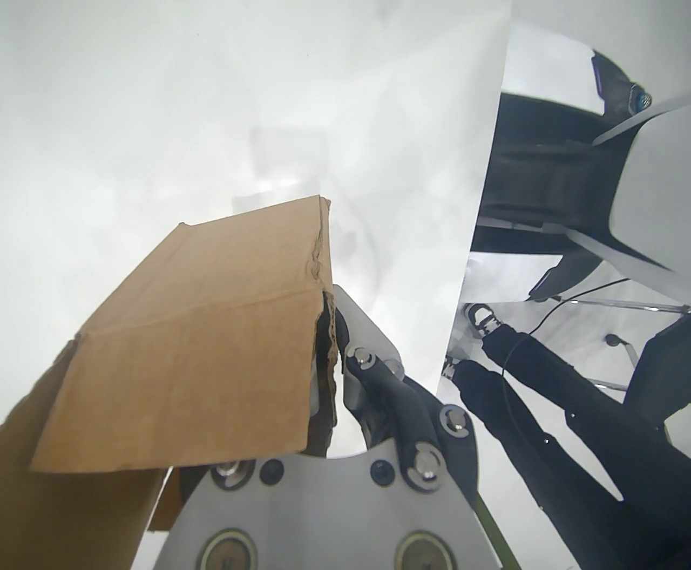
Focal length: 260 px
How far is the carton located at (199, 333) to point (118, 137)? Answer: 9.5 inches
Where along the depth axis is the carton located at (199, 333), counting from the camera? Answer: 2.8 inches
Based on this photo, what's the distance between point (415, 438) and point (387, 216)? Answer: 9.4 inches
